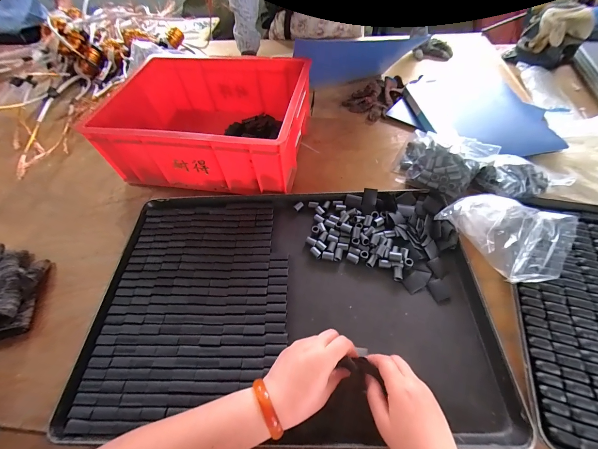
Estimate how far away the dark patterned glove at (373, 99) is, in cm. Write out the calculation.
Opposite edges: (349, 110), (401, 77)
Real span: about 17.2 cm
Apparent span = sqrt((401 - 349)^2 + (110 - 77)^2) = 62 px
Focal length: about 270 px
Distance from the camera = focal length * real span / apparent span = 270 * 17.2 / 62 = 74.9 cm
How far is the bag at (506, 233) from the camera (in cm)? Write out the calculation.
Opposite edges: (434, 216), (568, 253)
Real span: about 22.4 cm
Apparent span = sqrt((568 - 434)^2 + (253 - 216)^2) = 139 px
Distance from the camera = focal length * real span / apparent span = 270 * 22.4 / 139 = 43.5 cm
